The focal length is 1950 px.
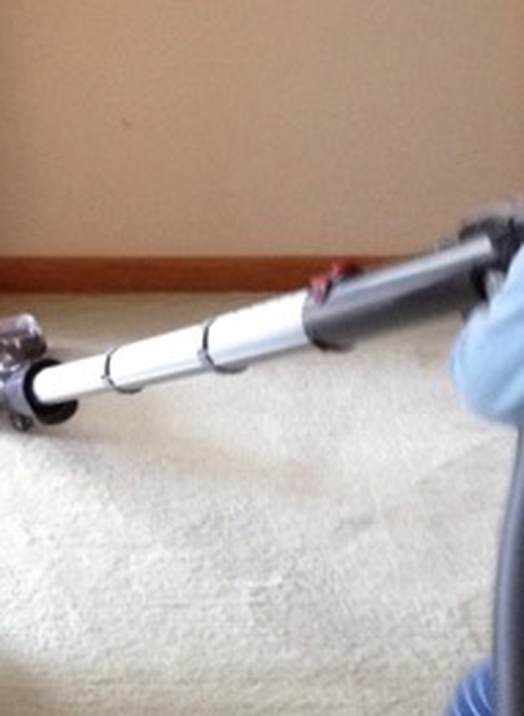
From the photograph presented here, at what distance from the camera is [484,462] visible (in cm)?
251

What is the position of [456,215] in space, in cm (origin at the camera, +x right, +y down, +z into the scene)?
(33, -24, 328)

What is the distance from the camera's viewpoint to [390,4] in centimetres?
316

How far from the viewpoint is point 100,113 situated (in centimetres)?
320

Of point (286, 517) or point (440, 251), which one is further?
point (286, 517)

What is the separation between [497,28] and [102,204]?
2.32 ft

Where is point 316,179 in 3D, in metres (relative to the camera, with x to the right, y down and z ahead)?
(0.09, -0.30, 3.25)

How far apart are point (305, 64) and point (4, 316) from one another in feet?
2.10

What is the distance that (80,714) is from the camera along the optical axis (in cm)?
185

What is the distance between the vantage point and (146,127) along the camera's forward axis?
3209 mm

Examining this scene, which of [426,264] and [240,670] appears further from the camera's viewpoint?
[240,670]

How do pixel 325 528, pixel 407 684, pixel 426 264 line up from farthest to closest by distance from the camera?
pixel 325 528, pixel 407 684, pixel 426 264

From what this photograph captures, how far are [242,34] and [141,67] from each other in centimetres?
17

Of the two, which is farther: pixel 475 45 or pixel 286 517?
pixel 475 45

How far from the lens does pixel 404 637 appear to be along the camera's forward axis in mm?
2015

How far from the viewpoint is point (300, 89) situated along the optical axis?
3.20m

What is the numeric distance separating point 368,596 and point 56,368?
573 mm

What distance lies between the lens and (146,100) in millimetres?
3196

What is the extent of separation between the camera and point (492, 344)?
1.19m

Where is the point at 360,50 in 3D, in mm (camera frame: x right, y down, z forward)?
(161, -500, 3183)

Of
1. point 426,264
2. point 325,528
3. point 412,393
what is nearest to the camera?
point 426,264

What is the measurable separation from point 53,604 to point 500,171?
4.72ft

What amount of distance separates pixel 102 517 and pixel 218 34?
1112 millimetres
